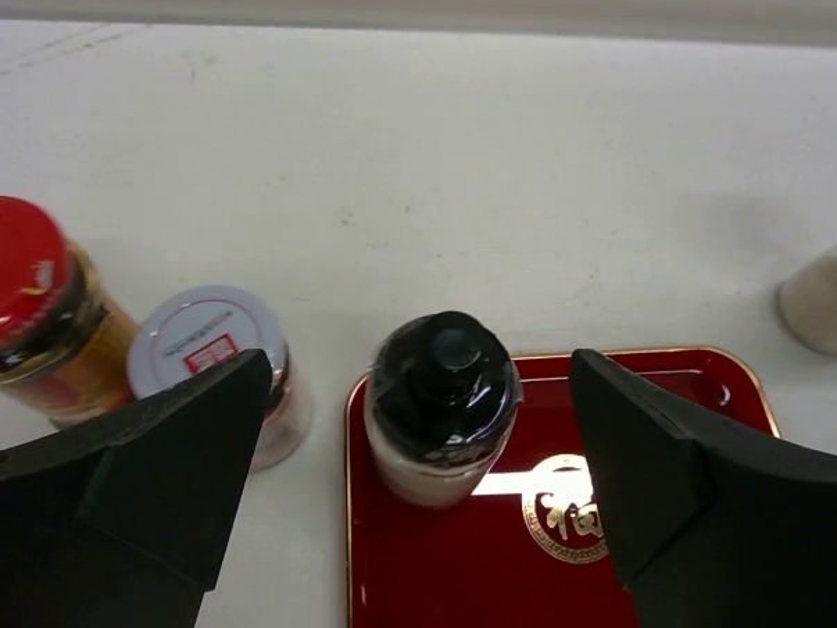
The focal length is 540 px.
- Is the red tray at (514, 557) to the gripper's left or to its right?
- Right, no doubt.
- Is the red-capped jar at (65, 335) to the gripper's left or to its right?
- Left, no doubt.
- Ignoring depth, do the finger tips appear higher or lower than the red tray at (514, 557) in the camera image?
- The finger tips are higher in the camera image.
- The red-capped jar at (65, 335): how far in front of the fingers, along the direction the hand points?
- 3.8 centimeters along the approach axis.
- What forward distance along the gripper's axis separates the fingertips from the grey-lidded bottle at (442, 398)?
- Looks like 1.2 centimeters.
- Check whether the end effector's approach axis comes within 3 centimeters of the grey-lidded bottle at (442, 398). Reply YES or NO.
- NO
